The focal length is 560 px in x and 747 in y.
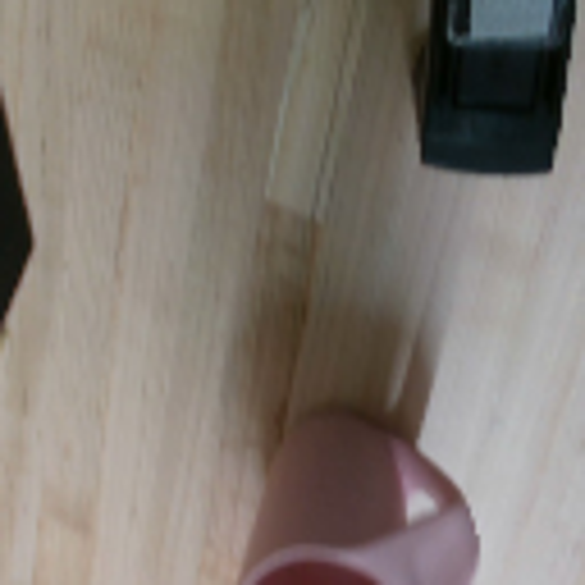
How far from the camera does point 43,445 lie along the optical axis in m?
0.340

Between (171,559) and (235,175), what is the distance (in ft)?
0.587

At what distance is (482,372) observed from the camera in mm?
285

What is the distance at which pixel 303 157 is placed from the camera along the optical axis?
27.8cm

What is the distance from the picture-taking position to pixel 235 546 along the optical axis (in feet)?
1.087

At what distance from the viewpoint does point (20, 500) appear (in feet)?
1.152

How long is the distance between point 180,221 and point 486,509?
0.197 meters

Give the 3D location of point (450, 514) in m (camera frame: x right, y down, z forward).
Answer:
(0.064, 0.069, 0.234)

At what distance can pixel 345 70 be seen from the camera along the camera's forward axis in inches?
10.50

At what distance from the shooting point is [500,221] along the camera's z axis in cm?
26.9

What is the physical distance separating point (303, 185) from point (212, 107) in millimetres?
54

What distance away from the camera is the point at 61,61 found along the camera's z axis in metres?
0.290

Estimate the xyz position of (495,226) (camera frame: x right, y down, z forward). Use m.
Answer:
(0.096, -0.023, 0.270)

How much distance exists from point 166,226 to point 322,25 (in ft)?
0.361
